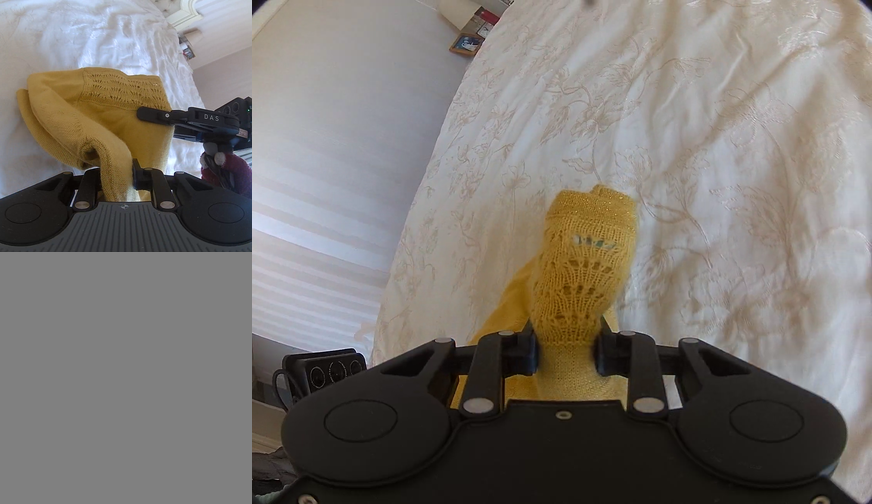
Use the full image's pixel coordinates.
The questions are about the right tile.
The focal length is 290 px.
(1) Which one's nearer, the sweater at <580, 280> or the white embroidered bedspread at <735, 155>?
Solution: The sweater.
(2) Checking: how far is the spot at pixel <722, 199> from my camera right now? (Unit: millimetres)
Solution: Approximately 189 mm.
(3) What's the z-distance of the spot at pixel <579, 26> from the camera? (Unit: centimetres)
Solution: Approximately 40.8 cm.
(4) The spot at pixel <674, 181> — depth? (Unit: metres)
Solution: Approximately 0.222 m.
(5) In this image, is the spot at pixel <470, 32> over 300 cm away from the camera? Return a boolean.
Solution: False
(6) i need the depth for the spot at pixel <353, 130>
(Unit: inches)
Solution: Approximately 40.6 in.
